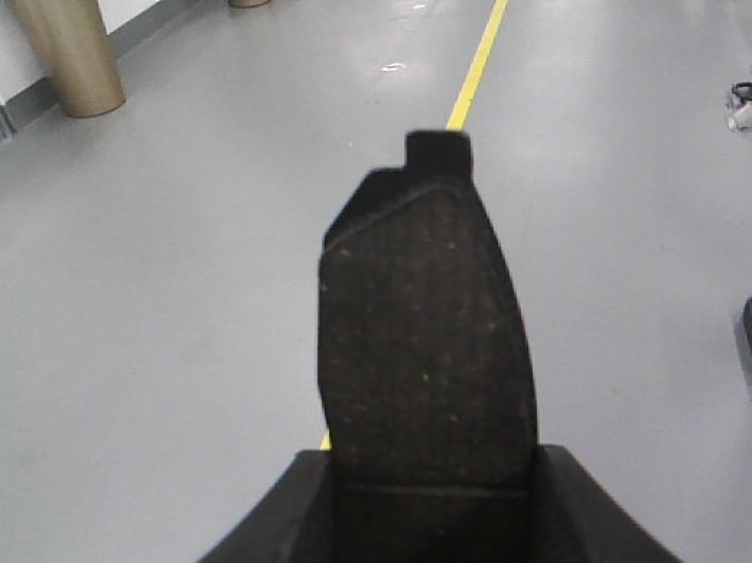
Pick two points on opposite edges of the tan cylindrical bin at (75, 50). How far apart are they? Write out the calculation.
Actual span: about 25.8 cm
Edge pixels: (41, 62), (108, 40)
Apparent span = sqrt((108 - 41)^2 + (62 - 40)^2) = 71 px
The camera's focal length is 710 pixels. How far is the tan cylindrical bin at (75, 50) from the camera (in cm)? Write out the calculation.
Depth = focal length * actual span / apparent span = 710 * 25.8 / 71 = 258.0 cm
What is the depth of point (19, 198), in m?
2.38
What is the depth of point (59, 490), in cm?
142.5
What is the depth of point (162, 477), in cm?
142.6
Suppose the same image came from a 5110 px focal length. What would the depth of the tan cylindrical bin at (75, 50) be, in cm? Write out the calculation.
Depth = focal length * actual span / apparent span = 5110 * 25.8 / 71 = 1856.9 cm
